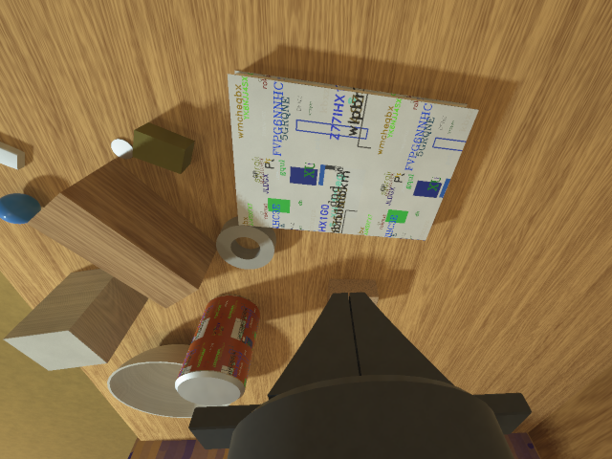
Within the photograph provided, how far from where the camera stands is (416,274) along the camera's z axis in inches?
14.03

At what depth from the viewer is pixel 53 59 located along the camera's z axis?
23.8 centimetres

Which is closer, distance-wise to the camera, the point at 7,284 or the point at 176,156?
the point at 176,156

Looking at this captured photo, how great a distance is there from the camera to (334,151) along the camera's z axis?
0.243 metres

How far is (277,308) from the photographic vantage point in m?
0.403

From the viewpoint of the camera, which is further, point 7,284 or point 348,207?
point 7,284

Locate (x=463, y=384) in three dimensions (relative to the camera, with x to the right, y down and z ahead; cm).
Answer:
(31.8, 31.1, 52.6)

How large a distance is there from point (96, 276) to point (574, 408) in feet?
3.003

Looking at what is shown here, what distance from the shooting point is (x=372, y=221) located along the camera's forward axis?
0.283m

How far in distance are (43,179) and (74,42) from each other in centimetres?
14.0

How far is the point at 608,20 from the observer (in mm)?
192

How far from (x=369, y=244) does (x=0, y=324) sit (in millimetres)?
2444

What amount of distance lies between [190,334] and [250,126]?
0.344 m

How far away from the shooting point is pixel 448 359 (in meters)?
0.473

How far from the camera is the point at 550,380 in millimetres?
512

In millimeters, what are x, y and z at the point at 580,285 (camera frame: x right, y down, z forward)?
(394, 80, 357)
